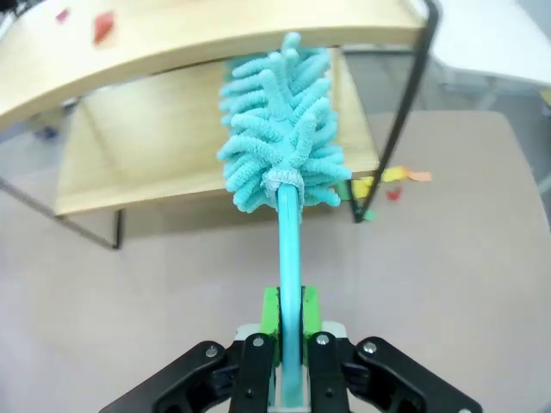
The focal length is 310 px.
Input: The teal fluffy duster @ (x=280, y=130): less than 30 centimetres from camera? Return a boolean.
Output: True
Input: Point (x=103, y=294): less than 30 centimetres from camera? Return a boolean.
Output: False
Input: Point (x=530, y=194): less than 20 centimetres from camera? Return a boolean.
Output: False
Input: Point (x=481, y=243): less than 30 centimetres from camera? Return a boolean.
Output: False
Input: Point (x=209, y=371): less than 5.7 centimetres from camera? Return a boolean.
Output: False
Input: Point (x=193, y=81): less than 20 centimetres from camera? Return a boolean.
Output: False
